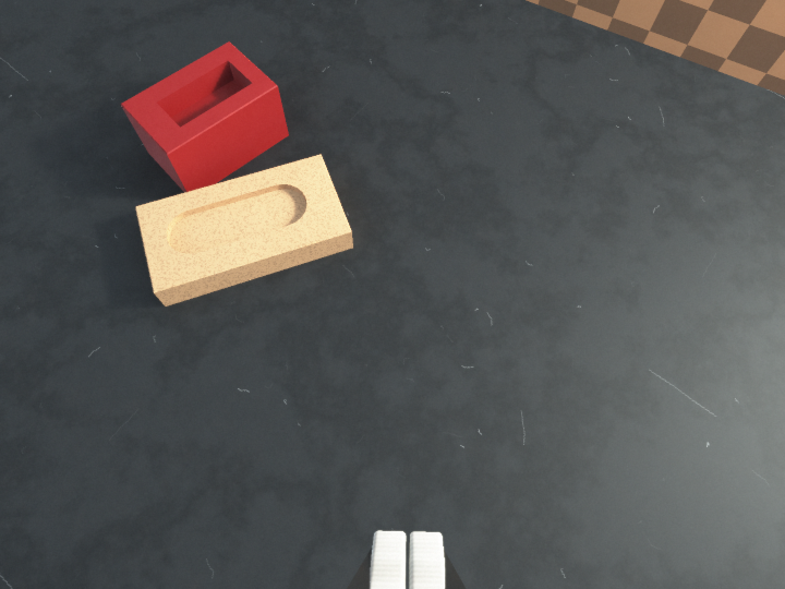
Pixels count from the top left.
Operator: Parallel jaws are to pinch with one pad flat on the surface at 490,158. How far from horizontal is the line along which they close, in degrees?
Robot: 90
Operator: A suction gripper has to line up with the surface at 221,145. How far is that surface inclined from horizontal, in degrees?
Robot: 90
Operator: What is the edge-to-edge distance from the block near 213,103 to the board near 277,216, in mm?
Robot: 6
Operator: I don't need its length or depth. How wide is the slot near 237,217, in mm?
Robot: 24
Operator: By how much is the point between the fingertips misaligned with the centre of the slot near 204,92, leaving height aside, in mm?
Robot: 217
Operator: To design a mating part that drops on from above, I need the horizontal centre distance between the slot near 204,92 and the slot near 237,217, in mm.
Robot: 59
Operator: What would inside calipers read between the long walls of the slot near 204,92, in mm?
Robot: 20
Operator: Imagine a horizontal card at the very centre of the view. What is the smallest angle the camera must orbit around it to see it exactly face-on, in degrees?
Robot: 25
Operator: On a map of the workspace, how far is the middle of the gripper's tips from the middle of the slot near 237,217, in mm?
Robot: 159
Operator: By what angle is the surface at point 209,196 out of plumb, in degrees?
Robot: 89
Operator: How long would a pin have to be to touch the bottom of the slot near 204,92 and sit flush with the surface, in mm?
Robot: 12
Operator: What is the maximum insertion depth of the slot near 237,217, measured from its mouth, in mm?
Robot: 4
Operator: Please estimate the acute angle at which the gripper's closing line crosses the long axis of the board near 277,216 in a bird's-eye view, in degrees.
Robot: 22
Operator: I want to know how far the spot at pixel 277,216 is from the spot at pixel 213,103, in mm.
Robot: 69
